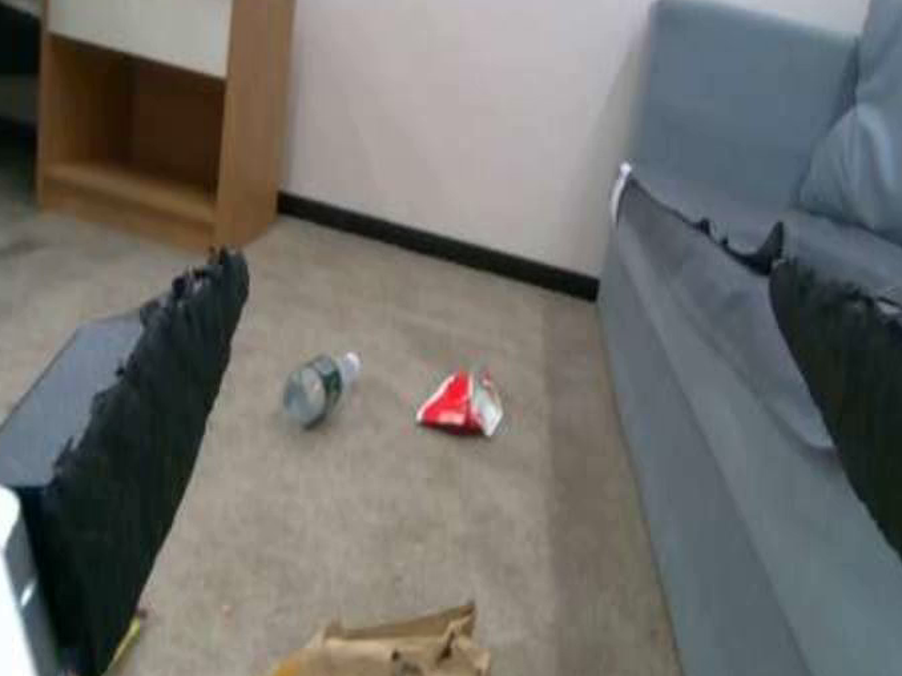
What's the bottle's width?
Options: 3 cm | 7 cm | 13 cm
7 cm
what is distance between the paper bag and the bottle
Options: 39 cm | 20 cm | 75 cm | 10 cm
39 cm
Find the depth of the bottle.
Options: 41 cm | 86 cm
86 cm
